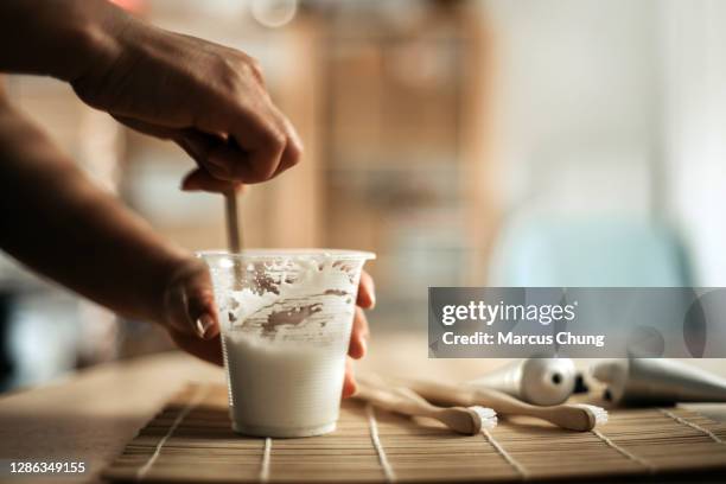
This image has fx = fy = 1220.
Would you say the clear plastic cup at [286, 335] sits under 30 cm away from the camera? True or false?
false

The wooden stirring stick at [234, 236] is how far from the clear plastic cup at [286, 335]? No need to be exact. Tell me briefly.
Roughly 7 cm.

How much is the distance from point [273, 265] to the toothbrush at [510, 403]? No need to be exact. Tell me briefly.
14 cm

what is distance of point [169, 252] to the camera
No need to be exact. Tell me briefly.
Around 67 cm.

I'm checking: the toothbrush at [510, 403] further than 90 cm from the camera? True or false?
false

Estimate depth: the wooden stirring stick at [234, 236]. No need to be exact. Tell me briefly.
Roughly 62 cm from the viewpoint.

Judging from the image, how far is point [437, 316] from point [169, 252]? No need to be exact. Tell me briefly.
approx 15 cm

